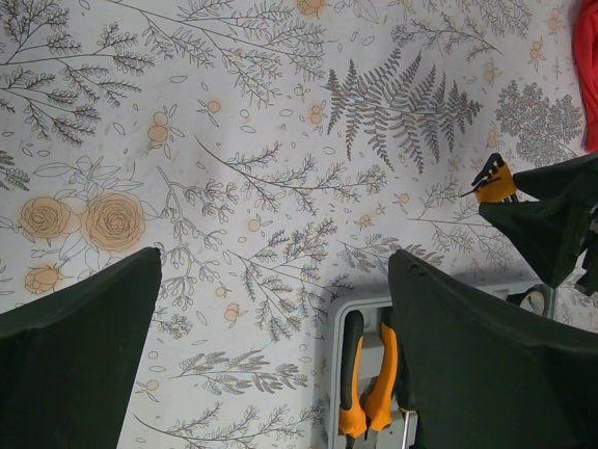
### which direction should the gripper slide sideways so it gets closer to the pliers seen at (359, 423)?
right

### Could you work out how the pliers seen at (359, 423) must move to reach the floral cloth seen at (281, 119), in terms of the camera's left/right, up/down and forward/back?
left: 6.3 cm / up: 24.0 cm / back: 2.6 cm

